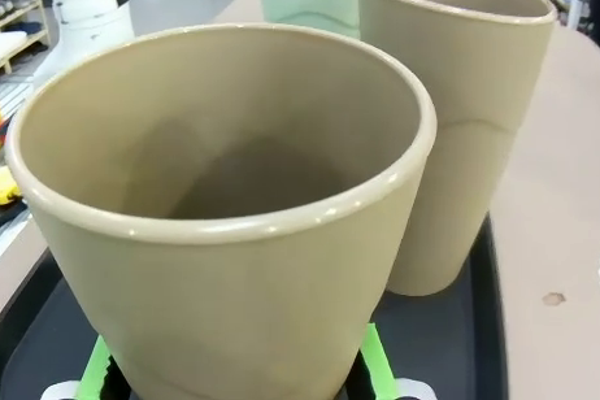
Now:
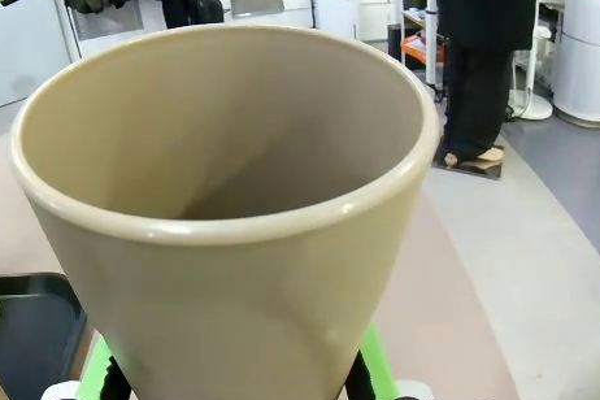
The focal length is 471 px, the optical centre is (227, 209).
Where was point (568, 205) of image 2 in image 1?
out of view
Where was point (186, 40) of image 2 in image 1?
moved
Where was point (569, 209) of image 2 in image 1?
out of view
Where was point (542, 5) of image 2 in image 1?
out of view
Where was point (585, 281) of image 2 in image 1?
out of view
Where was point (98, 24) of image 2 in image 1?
out of view
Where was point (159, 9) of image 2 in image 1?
out of view
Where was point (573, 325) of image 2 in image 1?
out of view
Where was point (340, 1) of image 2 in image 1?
out of view
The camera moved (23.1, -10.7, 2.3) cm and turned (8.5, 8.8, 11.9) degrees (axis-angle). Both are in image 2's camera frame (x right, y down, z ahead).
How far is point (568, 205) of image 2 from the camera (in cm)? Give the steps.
In image 1: out of view, so can't triangulate
Depth ≈ 161.1 cm
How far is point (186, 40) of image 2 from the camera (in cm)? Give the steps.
In image 1: it moved, so can't triangulate
Depth ≈ 11.4 cm
